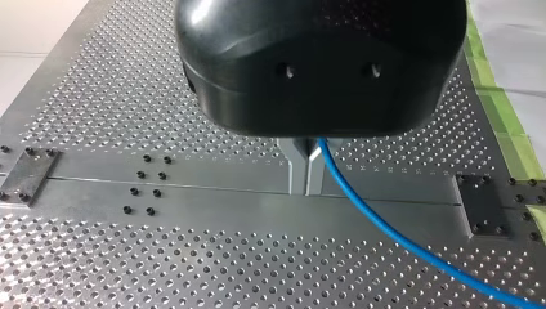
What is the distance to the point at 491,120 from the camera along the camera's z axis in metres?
0.645

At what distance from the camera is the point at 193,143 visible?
59.8 cm

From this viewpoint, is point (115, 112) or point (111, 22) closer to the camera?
point (115, 112)

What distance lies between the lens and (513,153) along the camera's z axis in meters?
0.597

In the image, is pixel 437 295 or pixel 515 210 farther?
pixel 515 210

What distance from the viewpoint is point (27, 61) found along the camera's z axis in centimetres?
75.3

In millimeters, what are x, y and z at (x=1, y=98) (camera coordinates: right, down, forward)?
(-485, -120, 689)

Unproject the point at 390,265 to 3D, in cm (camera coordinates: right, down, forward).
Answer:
(13.7, 12.0, 47.6)

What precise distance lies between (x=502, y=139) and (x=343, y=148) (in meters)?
0.255

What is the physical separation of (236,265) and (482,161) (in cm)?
39.5

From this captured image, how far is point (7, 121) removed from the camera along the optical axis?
24.35 inches

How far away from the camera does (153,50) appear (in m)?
0.753

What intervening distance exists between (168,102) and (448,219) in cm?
46.9

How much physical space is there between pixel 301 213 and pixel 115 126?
0.329 m

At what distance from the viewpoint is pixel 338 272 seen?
1.530 feet

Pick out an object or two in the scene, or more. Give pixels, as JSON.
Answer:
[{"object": "blue cable", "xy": [385, 232]}]

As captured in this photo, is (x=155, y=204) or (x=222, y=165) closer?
(x=155, y=204)

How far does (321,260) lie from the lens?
0.477 meters
